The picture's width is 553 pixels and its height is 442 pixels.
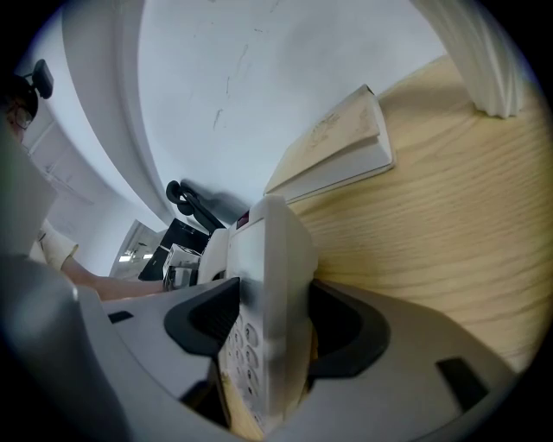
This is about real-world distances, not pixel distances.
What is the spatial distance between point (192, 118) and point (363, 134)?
17.87 inches

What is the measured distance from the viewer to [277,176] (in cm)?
23.1

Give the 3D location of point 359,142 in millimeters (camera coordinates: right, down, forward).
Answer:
(72, -65, 92)

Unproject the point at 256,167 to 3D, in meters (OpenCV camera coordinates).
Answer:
(-0.065, -0.170, 0.421)

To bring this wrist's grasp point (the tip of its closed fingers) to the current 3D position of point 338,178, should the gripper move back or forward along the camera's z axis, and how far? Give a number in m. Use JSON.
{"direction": "forward", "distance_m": 0.035}

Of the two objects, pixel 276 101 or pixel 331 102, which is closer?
pixel 331 102

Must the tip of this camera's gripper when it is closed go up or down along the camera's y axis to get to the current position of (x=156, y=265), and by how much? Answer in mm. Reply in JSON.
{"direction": "down", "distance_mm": 443}

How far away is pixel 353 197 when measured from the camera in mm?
128

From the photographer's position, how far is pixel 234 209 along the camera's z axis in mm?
773

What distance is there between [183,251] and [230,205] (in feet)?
1.780

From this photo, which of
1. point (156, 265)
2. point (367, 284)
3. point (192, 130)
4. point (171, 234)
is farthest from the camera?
point (171, 234)

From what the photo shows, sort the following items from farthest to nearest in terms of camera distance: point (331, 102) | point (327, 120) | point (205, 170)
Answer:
point (205, 170)
point (331, 102)
point (327, 120)

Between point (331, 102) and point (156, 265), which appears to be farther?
point (156, 265)

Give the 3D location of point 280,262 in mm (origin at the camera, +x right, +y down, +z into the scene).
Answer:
(3, 27, 77)

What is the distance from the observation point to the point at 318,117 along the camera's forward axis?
0.748 feet

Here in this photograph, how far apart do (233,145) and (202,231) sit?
1.596m

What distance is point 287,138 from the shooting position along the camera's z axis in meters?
0.296

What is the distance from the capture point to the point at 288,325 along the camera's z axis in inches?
2.75

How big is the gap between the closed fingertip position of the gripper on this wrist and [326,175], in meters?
0.130

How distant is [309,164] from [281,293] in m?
0.139

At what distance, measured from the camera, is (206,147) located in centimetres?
39.4

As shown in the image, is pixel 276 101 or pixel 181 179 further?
pixel 181 179

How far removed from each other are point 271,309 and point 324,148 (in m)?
0.161

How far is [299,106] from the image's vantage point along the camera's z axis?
220 millimetres

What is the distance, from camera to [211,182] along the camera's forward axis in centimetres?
59.3

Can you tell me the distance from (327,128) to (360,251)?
0.160 metres

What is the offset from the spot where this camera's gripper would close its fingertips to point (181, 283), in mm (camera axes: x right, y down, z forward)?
(-159, 63, 82)
